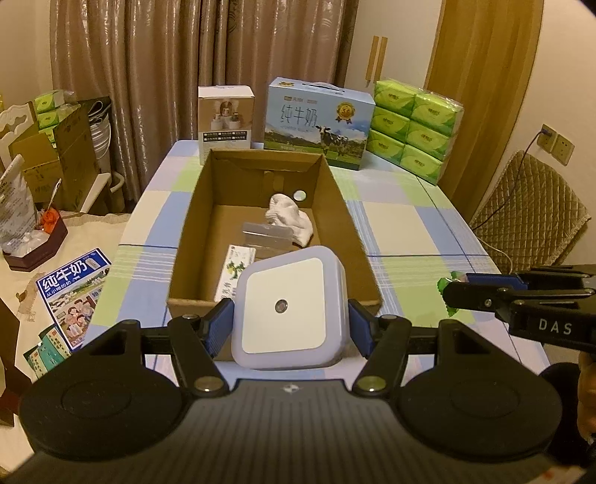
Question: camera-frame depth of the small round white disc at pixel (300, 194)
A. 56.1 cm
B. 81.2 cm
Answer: A

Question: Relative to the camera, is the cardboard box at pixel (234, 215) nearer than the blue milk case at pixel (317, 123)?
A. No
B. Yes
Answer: B

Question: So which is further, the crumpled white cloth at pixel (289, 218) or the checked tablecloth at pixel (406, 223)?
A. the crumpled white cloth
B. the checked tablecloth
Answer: B

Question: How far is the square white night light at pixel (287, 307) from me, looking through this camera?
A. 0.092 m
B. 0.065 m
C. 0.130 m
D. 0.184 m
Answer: C

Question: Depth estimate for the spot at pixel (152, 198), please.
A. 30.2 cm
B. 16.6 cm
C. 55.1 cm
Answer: C

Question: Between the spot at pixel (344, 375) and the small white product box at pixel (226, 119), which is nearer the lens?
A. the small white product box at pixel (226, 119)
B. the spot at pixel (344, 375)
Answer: B

